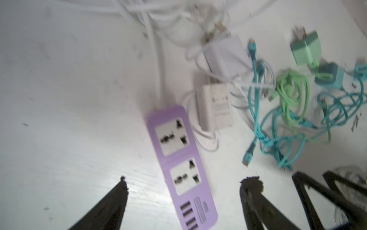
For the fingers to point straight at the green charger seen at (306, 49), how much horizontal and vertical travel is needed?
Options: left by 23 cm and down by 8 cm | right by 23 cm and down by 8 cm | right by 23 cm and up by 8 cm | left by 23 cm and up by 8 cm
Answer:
right by 23 cm and up by 8 cm
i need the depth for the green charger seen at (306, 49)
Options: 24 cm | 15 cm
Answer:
24 cm
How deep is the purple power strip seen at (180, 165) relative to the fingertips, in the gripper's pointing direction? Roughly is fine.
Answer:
5 cm
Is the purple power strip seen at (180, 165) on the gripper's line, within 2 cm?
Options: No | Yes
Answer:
No
